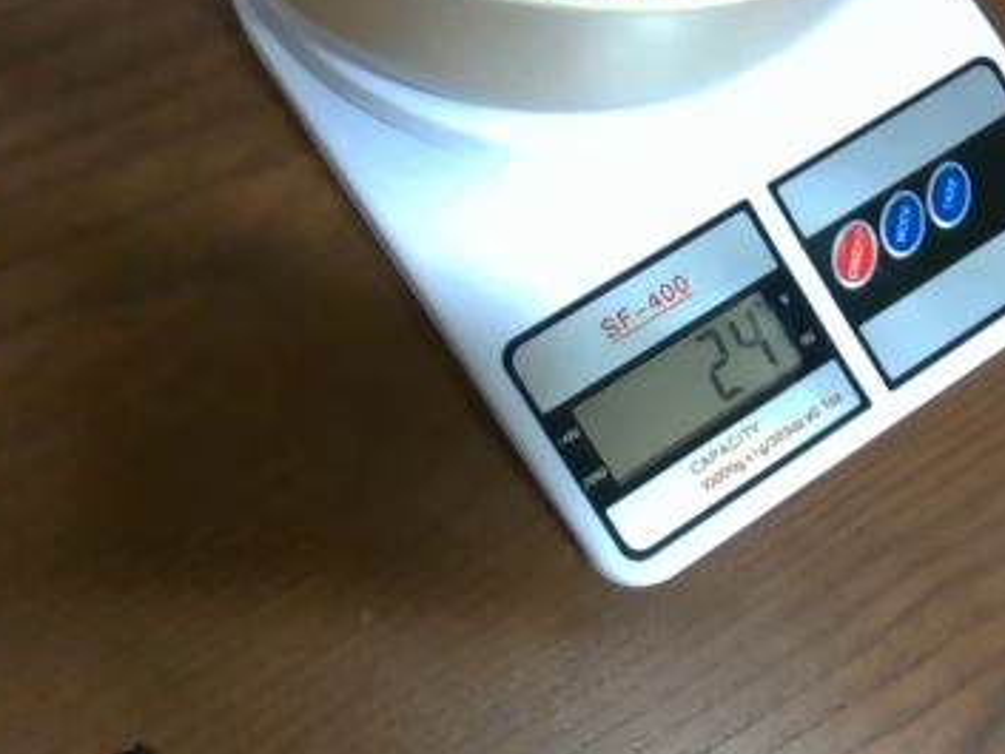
| the display @ column 687, row 388 physical width | 2 centimetres. |
| the display @ column 687, row 388 depth | 21 centimetres. |
| approx. length of the display @ column 687, row 388 | 5 centimetres. |
| dist the display @ column 687, row 388 to the scale @ column 718, row 268 | 3 centimetres. |
